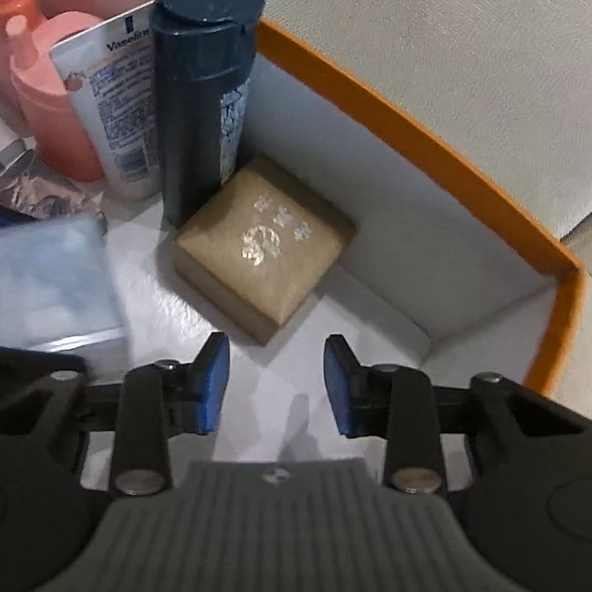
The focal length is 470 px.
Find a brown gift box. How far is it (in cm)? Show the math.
Pixel: (261, 245)
Opposite edges: (209, 201), (313, 288)
Span in pixels = sqrt((313 - 209)^2 + (288 - 201)^2) = 136 px
Real span: about 6.5 cm
Distance = focal length * real span / span in pixels = 470 * 6.5 / 136 = 22.5 cm
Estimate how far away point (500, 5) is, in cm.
29.3
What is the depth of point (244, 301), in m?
0.215
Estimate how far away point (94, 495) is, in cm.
5.3
